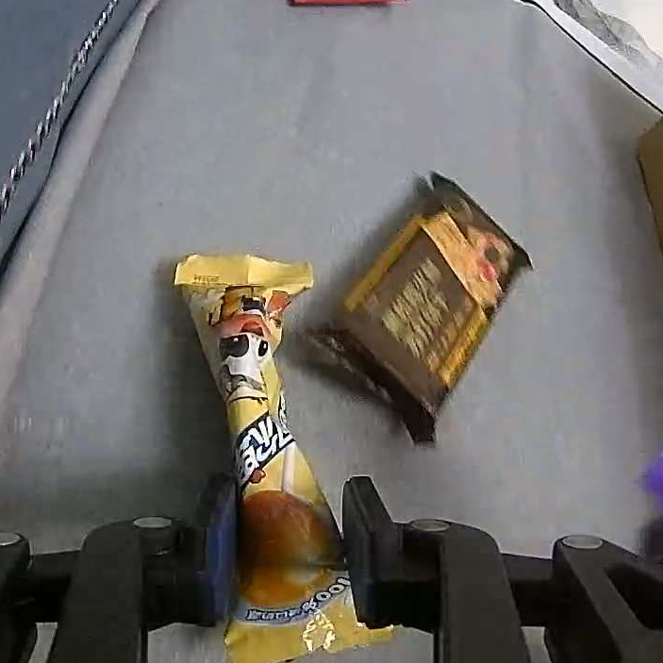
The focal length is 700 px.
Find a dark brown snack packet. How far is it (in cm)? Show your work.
Pixel: (410, 325)
Edge pixels: (373, 264), (478, 344)
Span in the image = sqrt((478 - 373)^2 + (344 - 264)^2) = 132 px
Real span ≈ 4.5 cm
Depth = focal length * real span / span in the image = 700 * 4.5 / 132 = 23.9 cm
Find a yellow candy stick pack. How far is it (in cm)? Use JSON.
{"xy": [295, 606], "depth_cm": 13.5}
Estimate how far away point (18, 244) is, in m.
0.200
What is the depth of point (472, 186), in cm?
30.0
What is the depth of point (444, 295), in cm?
23.7
